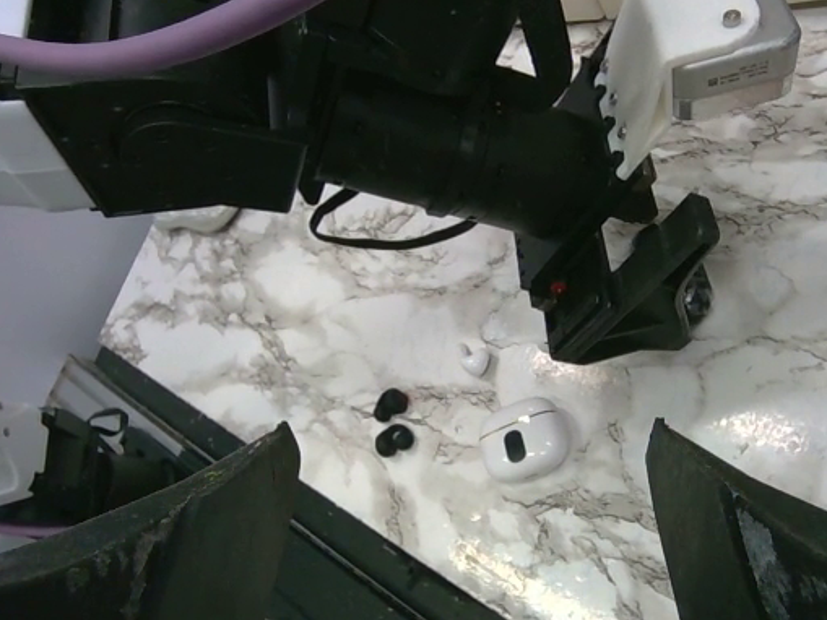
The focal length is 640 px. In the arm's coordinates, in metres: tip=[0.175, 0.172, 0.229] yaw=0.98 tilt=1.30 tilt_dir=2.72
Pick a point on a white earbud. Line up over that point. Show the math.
White earbud: pixel (476, 361)
Spot straight below the gripper: (708, 530)
Error right in the picture ≈ -0.132 m
Error up in the picture ≈ 0.115 m
Picture right, in the arm's axes = (cos(yaw), sin(yaw)) = (cos(0.98), sin(0.98)) = (0.557, 0.830)
Picture up, in the arm's axes = (-sin(yaw), cos(yaw)) = (-0.830, 0.557)
Move = error right * picture right + error up * picture up = -0.132 * (0.557, 0.830) + 0.115 * (-0.830, 0.557) = (-0.169, -0.046) m
Target = tip + move = (0.175, 0.172) + (-0.169, -0.046) = (0.006, 0.126) m
Length of the move = sqrt((-0.169)^2 + (-0.046)^2) = 0.175 m
Lined up already (within 0.02 m)? 0.175 >= 0.02, so no
